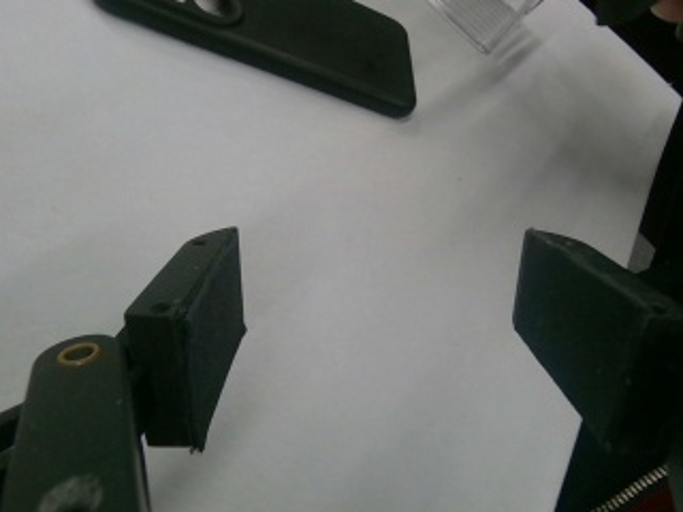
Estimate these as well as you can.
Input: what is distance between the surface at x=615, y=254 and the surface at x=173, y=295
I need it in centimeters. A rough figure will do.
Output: approx. 29 centimeters
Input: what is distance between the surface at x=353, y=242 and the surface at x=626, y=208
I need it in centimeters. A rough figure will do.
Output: approx. 23 centimeters
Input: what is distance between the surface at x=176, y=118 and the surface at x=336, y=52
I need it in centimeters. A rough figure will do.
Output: approx. 10 centimeters
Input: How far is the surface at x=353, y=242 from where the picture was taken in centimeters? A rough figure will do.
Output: approx. 20 centimeters
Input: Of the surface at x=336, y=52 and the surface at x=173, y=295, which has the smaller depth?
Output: the surface at x=173, y=295
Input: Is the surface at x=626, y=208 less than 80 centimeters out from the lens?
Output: yes
